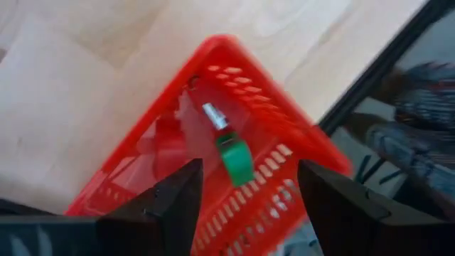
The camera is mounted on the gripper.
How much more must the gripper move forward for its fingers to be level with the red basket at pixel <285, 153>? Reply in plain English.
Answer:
For the fingertips to be even with the red basket at pixel <285, 153>, the arm must advance 5.9 centimetres.
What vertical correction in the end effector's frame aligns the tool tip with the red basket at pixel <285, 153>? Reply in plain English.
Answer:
The up/down move of the end effector in its own frame that lines it up with the red basket at pixel <285, 153> is 2.0 centimetres down.
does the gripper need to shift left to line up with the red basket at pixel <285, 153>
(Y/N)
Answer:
N
